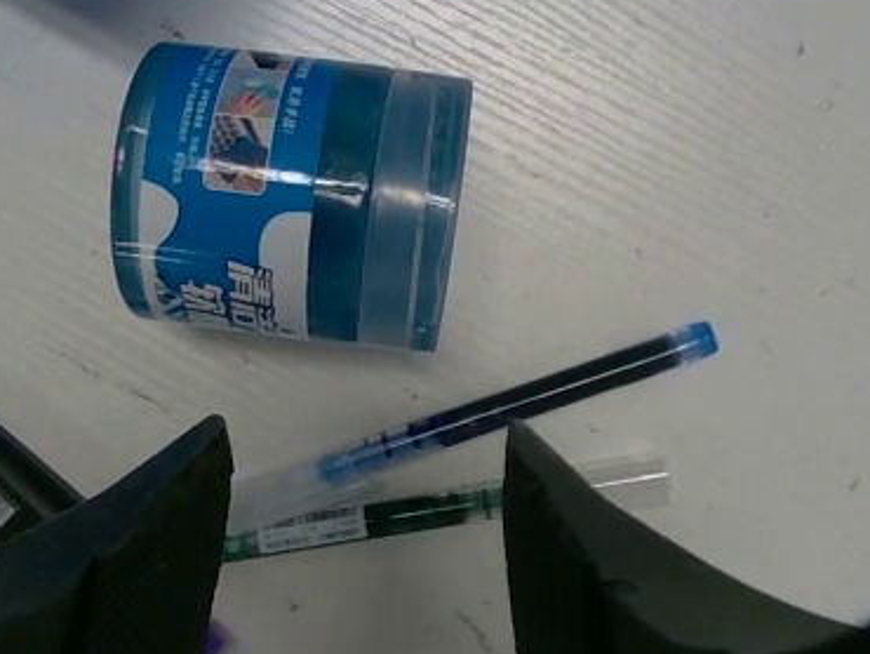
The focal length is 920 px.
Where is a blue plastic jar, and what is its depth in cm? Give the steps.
Position in the image: (285, 198)
Opposite edges: (113, 174), (454, 216)
Span in the image = sqrt((454 - 113)^2 + (216 - 174)^2) = 344 px
Physical span ≈ 6.9 cm
Depth = focal length * physical span / span in the image = 920 * 6.9 / 344 = 18.5 cm
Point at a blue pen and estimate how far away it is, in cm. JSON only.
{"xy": [273, 497], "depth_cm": 25.6}
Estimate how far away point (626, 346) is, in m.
0.25
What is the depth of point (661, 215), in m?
0.24
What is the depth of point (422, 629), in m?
0.26
